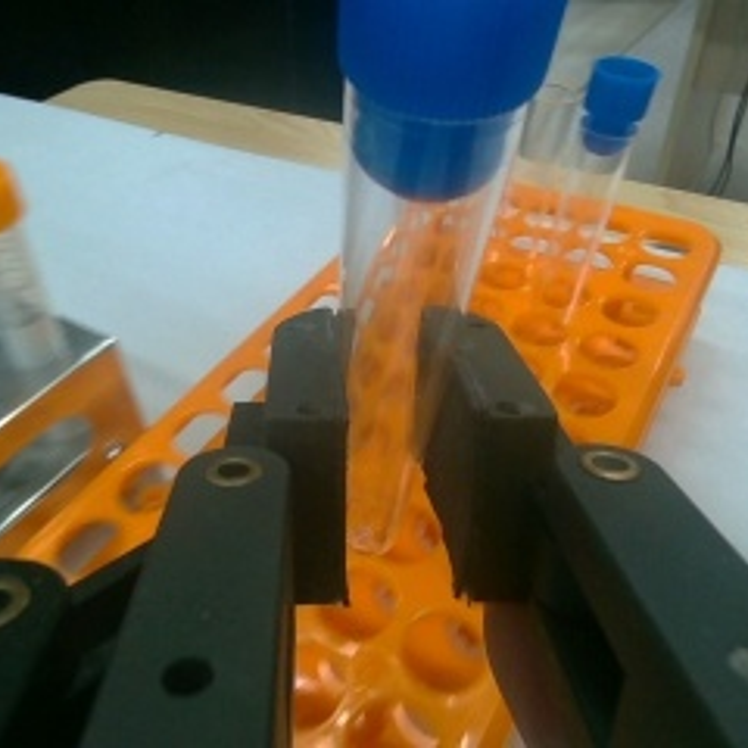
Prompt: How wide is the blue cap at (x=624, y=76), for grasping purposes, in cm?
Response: 1.5 cm.

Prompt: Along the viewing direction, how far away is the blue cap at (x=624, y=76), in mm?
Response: 165 mm.

